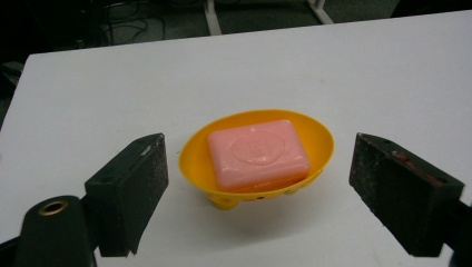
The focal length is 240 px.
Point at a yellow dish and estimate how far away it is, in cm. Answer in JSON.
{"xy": [195, 165], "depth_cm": 19.7}
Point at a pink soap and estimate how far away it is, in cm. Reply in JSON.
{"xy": [261, 162], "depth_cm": 18.7}
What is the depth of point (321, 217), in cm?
22.0
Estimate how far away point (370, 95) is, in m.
0.312
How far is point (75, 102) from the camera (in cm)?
27.9
